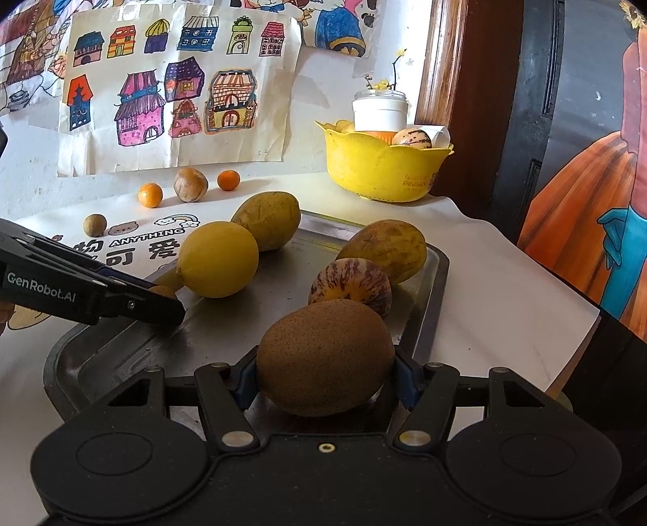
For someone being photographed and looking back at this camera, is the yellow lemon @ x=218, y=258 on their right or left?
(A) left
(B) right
(B)
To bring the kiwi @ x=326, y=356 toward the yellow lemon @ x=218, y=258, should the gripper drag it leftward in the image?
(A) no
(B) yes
(B)
